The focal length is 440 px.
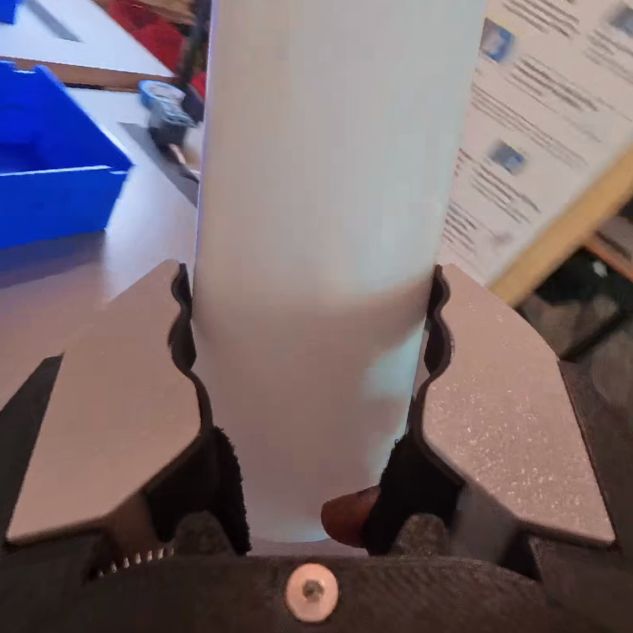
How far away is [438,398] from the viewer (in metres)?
0.082

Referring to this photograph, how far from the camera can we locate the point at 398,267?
0.357ft

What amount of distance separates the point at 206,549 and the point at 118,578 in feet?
0.034

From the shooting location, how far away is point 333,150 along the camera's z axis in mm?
94

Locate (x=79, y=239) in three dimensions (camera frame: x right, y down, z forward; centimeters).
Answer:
(-27.8, -9.2, 50.5)

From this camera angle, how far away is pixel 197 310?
0.121m

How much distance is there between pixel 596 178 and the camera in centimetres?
41.5

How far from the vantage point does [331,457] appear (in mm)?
125

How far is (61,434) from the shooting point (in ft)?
0.240

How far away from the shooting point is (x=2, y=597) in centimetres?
5.4

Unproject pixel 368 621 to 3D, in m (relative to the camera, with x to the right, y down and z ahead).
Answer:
(0.006, 0.033, 0.050)

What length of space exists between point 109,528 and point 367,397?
7.2 cm

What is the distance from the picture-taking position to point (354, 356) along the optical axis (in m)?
0.114

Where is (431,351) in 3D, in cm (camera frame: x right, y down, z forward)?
(2.7, 0.8, 10.5)
